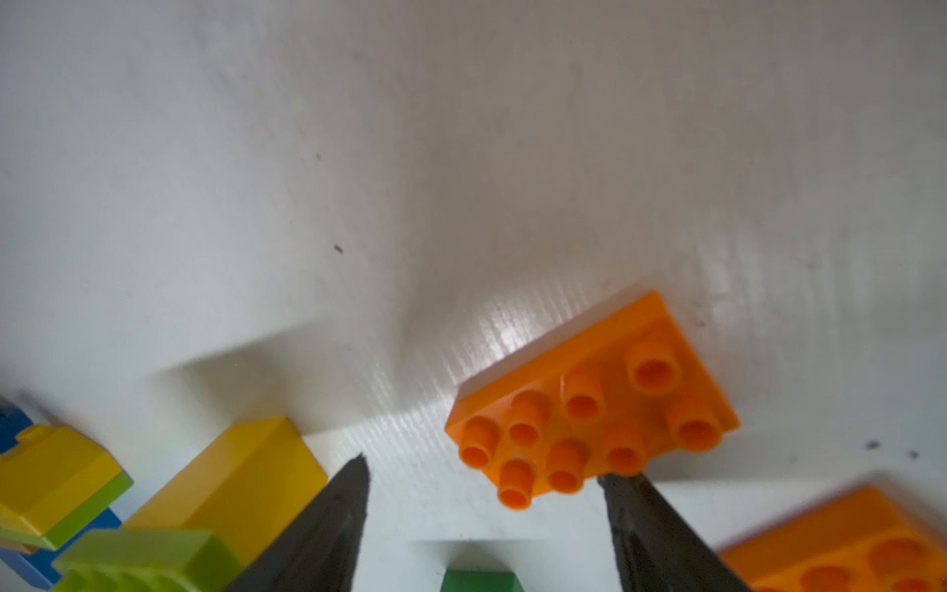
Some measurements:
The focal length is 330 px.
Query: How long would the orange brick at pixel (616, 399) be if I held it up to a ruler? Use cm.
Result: 6 cm
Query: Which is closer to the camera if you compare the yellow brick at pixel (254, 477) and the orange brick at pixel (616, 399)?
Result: The orange brick
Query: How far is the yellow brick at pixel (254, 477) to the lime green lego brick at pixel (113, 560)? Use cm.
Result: 3 cm
